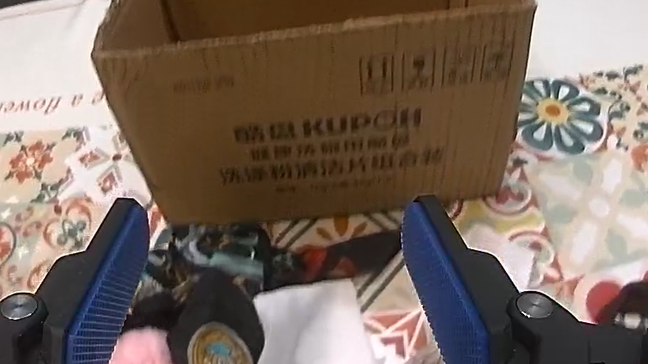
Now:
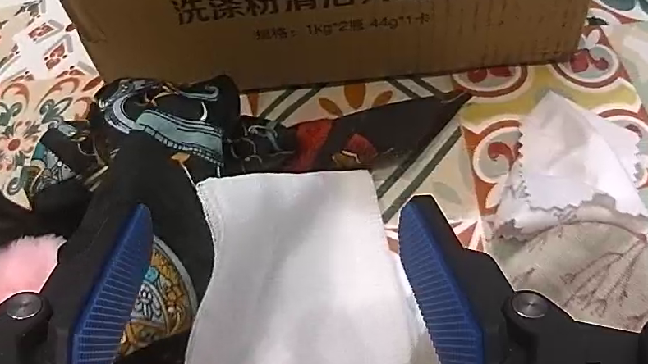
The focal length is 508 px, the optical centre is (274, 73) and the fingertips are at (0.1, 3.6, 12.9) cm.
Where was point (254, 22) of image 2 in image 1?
[275, 183]
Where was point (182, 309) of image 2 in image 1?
out of view
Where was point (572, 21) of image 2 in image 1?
[494, 173]
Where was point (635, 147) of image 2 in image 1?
[531, 260]
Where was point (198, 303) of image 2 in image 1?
out of view
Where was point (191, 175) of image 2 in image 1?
[247, 292]
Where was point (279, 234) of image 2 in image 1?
[299, 324]
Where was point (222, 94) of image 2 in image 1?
[260, 238]
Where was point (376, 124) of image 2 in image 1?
[356, 249]
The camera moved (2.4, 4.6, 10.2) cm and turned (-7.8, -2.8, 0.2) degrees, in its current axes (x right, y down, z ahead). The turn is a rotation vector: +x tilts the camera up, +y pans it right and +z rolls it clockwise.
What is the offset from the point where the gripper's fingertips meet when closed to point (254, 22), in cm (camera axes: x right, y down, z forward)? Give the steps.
Same point in image 1: (275, 183)
Lens distortion: small
Without the rotation = (275, 183) rotated by (7.8, 2.8, -0.2) degrees = (300, 112)
Disparity in y = 112 − 22 = 90 px
Pixels from centre = 112 − 73 = 39 px
Depth = (focal length × move down − pixels from centre × move ahead) / disparity = (508 × 4.6 − 39 × 10.2) / 90 = (2336.8 − 397.8) / 90 = 1939 / 90 = 21.5 cm
Right of the camera = (x − centre x) × depth / focal length = (254 − 274) × 21.5 / 508 = -0.8 cm
Down from the camera = (y − centre y) × depth / focal length = (22 − 73) × 21.5 / 508 = -2.2 cm
From the fingertips = (right, down, depth) − fingertips = (-0.8, -2.2, 21.5) − (0.1, 3.6, 12.9) = (-0.9, -5.8, 8.6) cm
Between the fingers? no
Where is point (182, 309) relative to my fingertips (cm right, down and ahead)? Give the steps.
Same point in image 1: out of view, so can't triangulate
Estimated depth ≈ 13.2 cm
Right of the camera ≈ -2.6 cm
Down from the camera ≈ 6.8 cm
From the fingertips = (right, down, depth) − fingertips = (-2.6, 6.8, 13.2) − (0.1, 3.6, 12.9) = (-2.7, 3.2, 0.3) cm
Between the fingers? no
